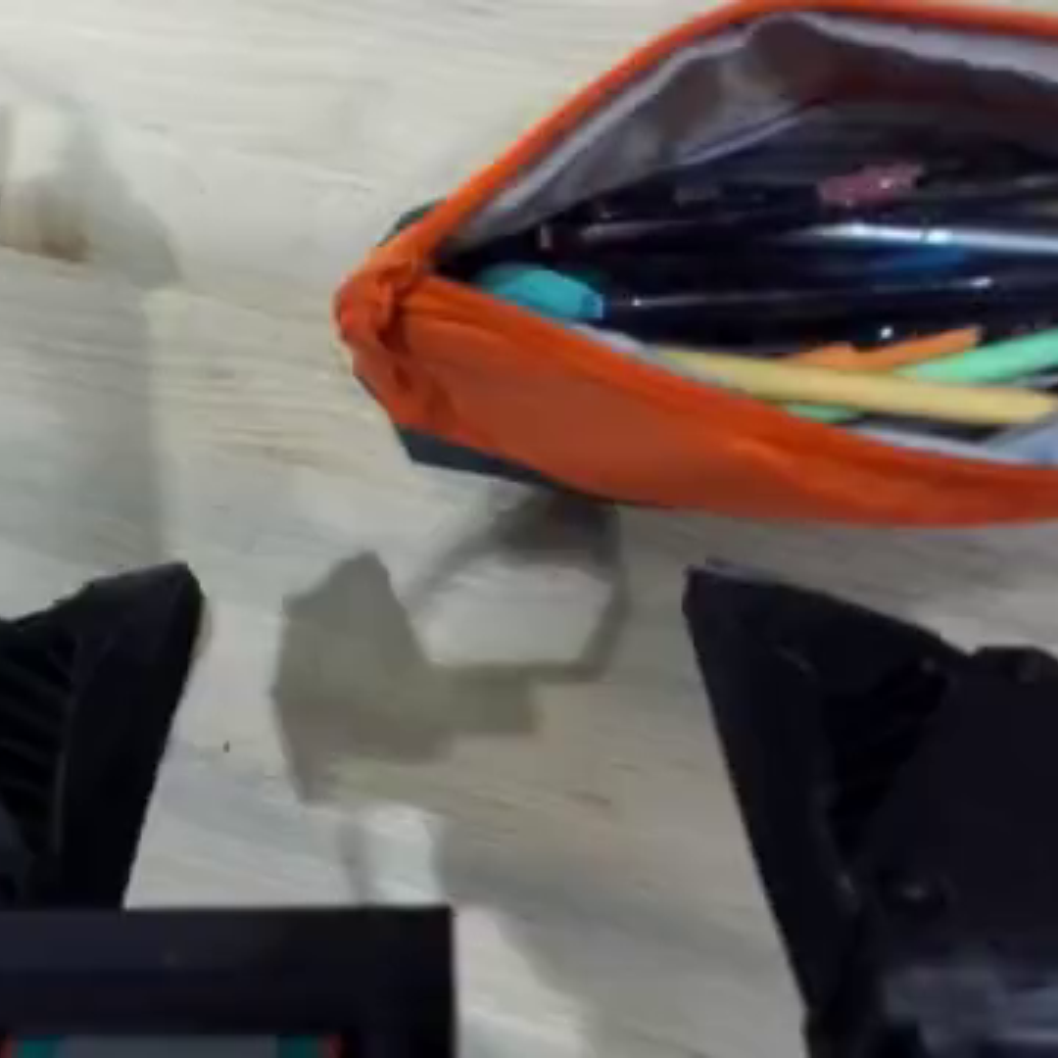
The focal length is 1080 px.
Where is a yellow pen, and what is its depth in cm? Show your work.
Position in the image: (988, 407)
Opposite edges: (689, 371), (1054, 413)
Apparent size = sqrt((1054 - 689)^2 + (413 - 371)^2) = 367 px
True size: about 9.0 cm
Distance from the camera = focal length * true size / apparent size = 1080 * 9.0 / 367 = 26.5 cm
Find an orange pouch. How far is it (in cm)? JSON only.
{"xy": [518, 398], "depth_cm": 24.7}
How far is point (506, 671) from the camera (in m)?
0.32
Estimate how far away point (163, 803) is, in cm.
32.9
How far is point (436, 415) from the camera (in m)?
0.27
